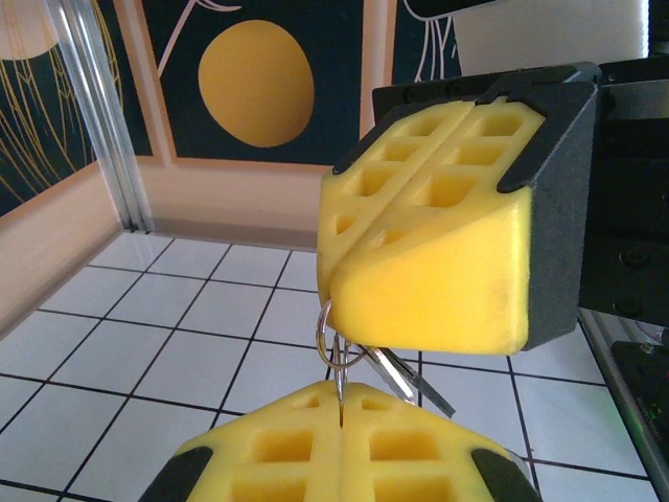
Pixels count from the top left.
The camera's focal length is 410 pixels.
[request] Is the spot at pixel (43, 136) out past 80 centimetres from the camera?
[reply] no
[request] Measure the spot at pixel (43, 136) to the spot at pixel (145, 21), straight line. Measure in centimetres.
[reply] 21.6
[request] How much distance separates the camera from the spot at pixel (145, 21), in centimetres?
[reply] 58.1
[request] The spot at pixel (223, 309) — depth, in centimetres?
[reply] 54.4
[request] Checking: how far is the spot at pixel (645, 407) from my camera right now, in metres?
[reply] 0.409
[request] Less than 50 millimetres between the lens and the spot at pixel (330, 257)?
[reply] no
